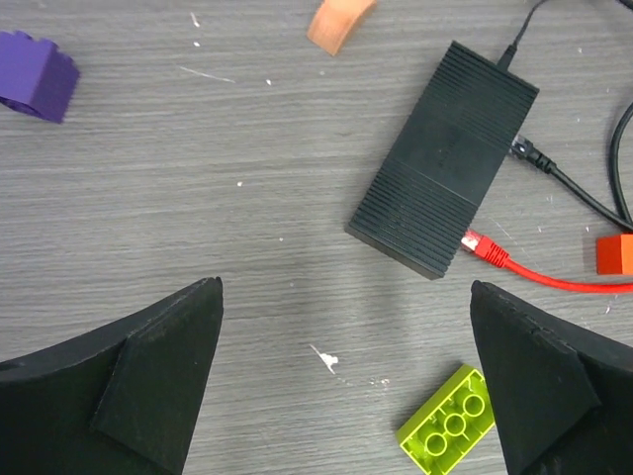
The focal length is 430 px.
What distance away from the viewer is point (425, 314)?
0.893 ft

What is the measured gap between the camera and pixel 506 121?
26.0cm

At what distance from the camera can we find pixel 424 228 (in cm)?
25.3

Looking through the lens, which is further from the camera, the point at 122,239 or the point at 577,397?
the point at 122,239

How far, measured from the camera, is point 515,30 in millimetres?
295

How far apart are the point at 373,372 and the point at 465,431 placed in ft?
0.212

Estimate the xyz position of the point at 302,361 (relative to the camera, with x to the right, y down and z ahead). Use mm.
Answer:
(-9, 78, 270)

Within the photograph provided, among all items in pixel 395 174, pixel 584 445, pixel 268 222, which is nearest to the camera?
pixel 584 445

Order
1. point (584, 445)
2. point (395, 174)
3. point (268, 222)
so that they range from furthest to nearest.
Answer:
point (268, 222), point (395, 174), point (584, 445)

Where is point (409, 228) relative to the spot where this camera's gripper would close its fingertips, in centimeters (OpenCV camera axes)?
(4.6, -2.4, 10.3)

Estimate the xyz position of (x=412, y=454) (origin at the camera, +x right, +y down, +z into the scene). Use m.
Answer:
(0.057, 0.127, 0.244)

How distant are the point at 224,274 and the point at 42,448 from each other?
211mm

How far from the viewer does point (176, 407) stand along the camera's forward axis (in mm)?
114

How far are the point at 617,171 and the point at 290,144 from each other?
0.225 metres

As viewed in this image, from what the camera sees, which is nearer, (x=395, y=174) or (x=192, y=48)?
(x=395, y=174)

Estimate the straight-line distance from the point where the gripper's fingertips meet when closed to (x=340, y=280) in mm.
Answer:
127

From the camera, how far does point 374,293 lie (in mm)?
274

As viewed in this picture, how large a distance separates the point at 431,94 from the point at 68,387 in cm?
24.9

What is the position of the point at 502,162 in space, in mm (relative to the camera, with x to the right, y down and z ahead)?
(128, -51, 284)

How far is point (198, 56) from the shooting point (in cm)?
29.5

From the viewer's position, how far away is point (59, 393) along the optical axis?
71 mm

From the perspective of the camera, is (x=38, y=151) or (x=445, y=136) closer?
(x=445, y=136)

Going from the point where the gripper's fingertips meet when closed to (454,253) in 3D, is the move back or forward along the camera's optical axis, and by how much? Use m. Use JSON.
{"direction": "forward", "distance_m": 0.101}

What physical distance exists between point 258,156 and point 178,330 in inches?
7.36

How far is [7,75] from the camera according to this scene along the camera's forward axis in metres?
0.261

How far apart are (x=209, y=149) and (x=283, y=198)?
5.8 centimetres

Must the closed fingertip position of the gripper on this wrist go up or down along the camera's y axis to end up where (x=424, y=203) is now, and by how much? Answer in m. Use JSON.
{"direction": "up", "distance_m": 0.040}
